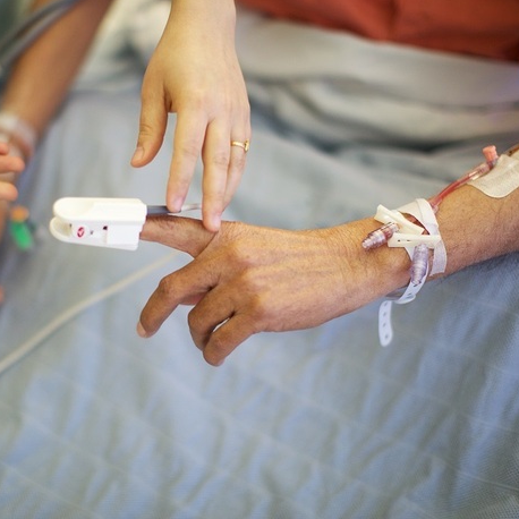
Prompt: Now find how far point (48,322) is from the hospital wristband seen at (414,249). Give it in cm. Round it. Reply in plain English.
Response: The distance separating the hospital wristband seen at (414,249) and point (48,322) is roughly 28 cm.

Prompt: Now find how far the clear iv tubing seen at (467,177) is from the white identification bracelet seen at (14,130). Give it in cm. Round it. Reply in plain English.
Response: The distance separating the white identification bracelet seen at (14,130) and the clear iv tubing seen at (467,177) is roughly 38 cm.

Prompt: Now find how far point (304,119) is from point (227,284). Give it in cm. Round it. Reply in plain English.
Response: The distance separating point (227,284) and point (304,119) is roughly 29 cm.

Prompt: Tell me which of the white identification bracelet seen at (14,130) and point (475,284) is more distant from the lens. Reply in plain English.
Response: Of the white identification bracelet seen at (14,130) and point (475,284), the more remote from the camera is the white identification bracelet seen at (14,130).

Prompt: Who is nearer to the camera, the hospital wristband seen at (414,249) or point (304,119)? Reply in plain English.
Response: The nearer to the camera, of the hospital wristband seen at (414,249) and point (304,119), is the hospital wristband seen at (414,249).

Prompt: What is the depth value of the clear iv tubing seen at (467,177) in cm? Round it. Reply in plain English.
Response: The camera is separated from the clear iv tubing seen at (467,177) by 68 cm.

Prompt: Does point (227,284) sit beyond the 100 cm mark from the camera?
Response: No

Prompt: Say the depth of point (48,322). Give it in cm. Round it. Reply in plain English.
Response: The depth of point (48,322) is 75 cm.

